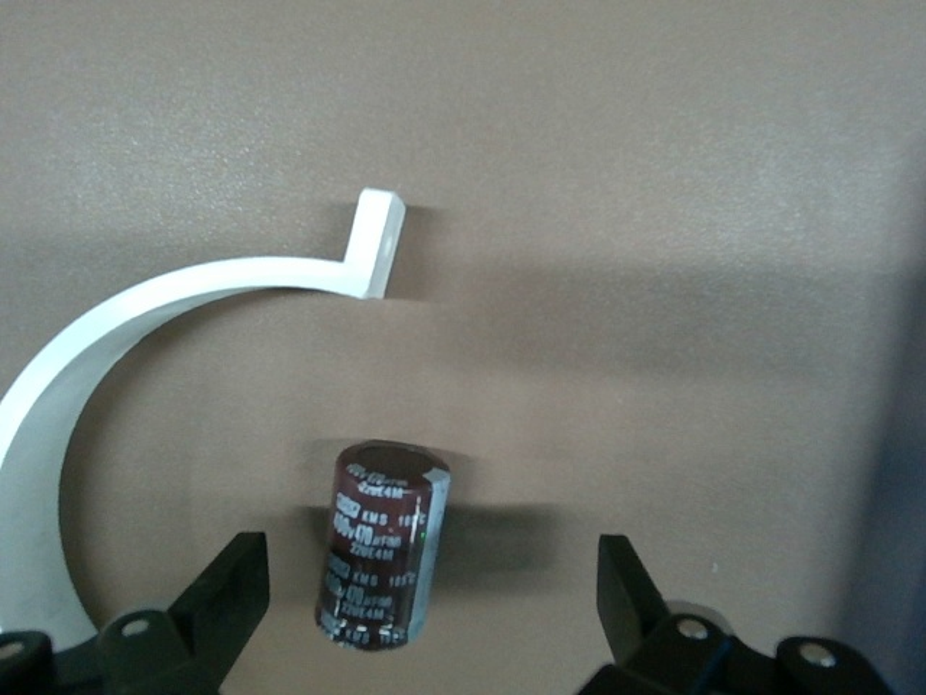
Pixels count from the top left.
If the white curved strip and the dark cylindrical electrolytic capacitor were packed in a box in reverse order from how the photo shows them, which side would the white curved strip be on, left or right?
right
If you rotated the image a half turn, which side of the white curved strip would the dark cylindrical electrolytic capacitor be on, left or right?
left
